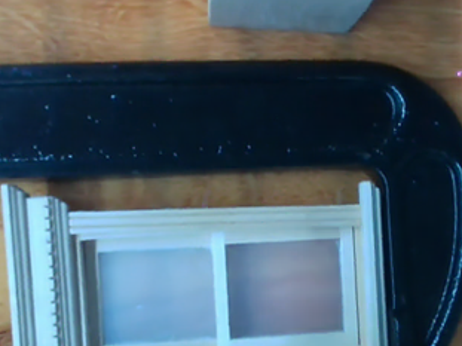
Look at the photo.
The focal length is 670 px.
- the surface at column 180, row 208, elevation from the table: 0.0 centimetres.
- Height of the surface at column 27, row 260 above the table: 2.1 centimetres.
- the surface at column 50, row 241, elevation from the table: 2.0 centimetres.
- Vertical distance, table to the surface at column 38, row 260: 2.1 centimetres.
